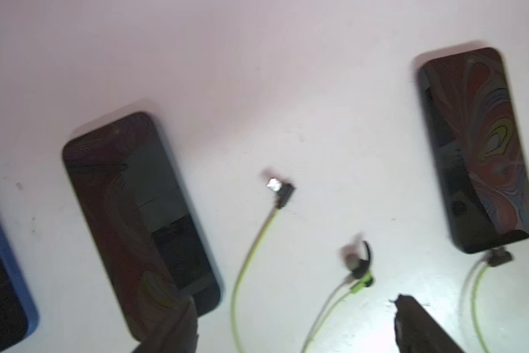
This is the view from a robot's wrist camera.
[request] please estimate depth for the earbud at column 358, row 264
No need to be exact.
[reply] Close to 8 inches.
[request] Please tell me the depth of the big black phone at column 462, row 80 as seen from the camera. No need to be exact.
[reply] The big black phone at column 462, row 80 sits about 9 inches away.
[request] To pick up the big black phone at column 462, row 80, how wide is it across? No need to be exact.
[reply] Probably around 3 inches.
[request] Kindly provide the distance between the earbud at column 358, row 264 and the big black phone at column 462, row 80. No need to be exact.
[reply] Roughly 6 inches in a straight line.
